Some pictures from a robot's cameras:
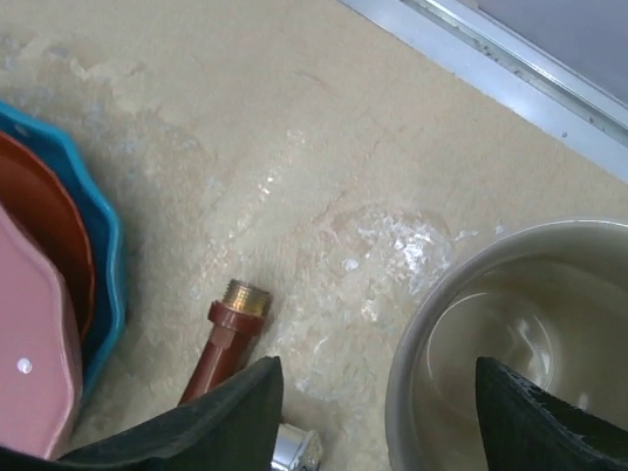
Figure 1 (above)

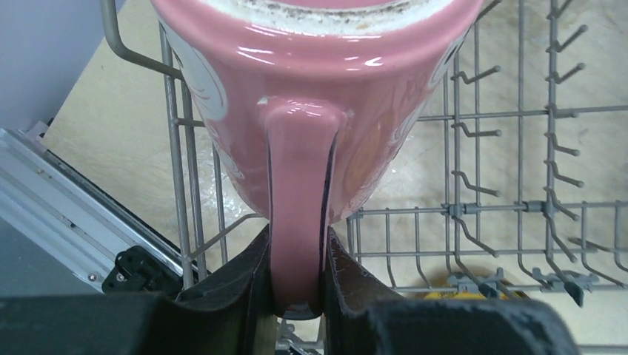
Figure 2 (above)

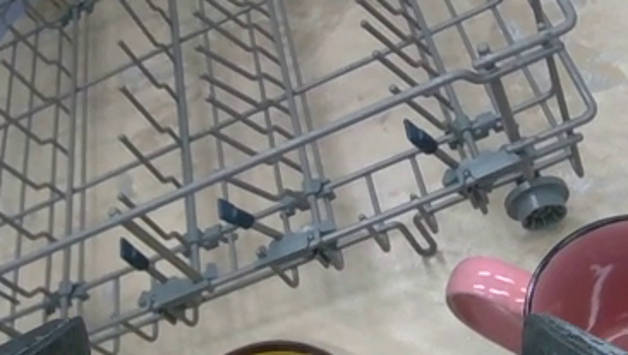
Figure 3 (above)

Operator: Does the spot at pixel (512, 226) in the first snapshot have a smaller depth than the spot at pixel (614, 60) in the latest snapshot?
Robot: yep
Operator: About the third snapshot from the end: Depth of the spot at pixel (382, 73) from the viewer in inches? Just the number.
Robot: 10.6
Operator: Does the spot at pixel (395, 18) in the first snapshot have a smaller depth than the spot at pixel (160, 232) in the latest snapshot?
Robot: yep
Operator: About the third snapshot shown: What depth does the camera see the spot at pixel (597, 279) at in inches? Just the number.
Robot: 12.4
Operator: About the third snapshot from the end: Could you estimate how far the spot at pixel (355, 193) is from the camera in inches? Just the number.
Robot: 10.4
